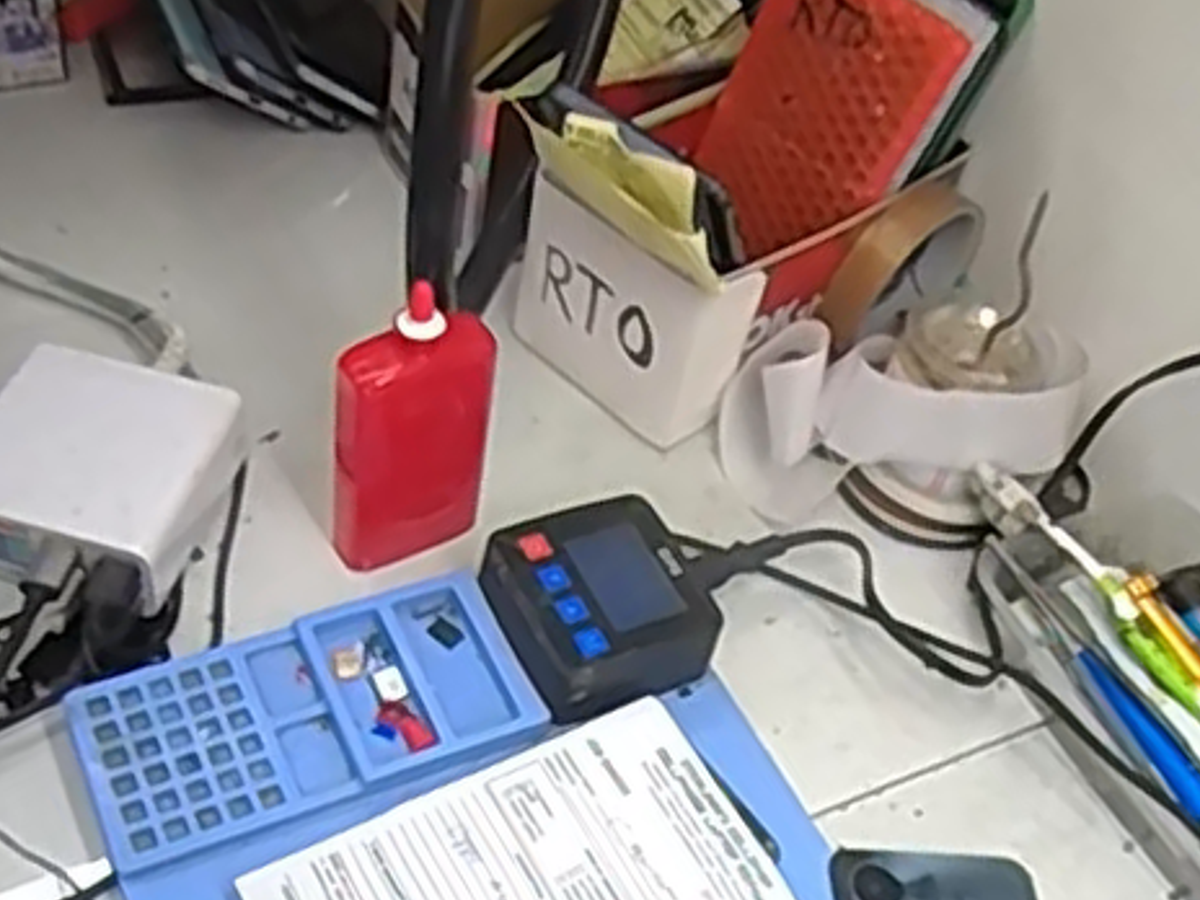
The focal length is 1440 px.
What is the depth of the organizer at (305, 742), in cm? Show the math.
Opposite edges: (86, 791), (511, 650)
Actual size: about 15.2 cm
Size in pixels = sqrt((511 - 86)^2 + (791 - 650)^2) = 448 px
Distance = focal length * actual size / size in pixels = 1440 * 15.2 / 448 = 48.9 cm
